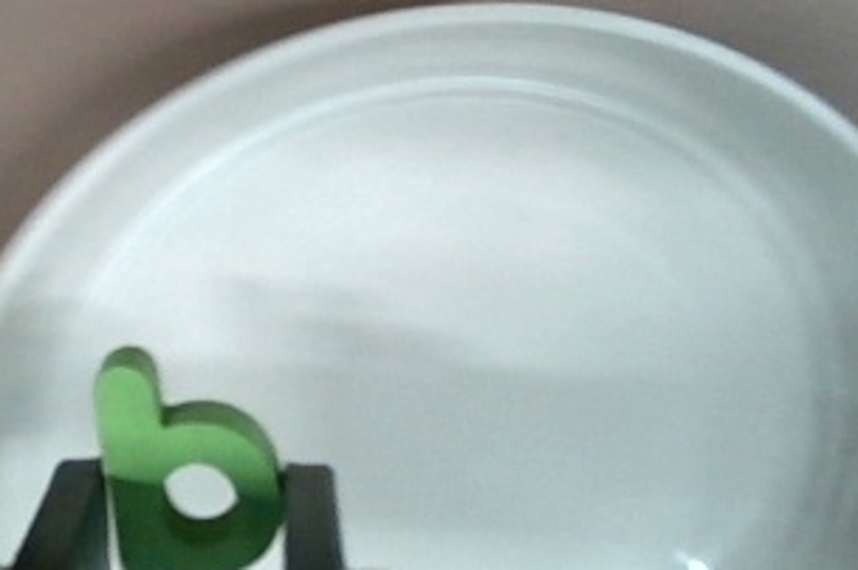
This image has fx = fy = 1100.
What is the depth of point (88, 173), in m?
0.179
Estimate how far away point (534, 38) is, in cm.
18.4
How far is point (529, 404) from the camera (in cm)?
22.1
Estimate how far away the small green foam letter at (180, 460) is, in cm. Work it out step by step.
True size ≈ 2.3 cm
Edges: (104, 471), (272, 447)
Apparent size = √((272 - 104)² + (471 - 447)²) = 170 px
Distance = focal length × true size / apparent size = 1100 × 2.3 / 170 = 14.9 cm
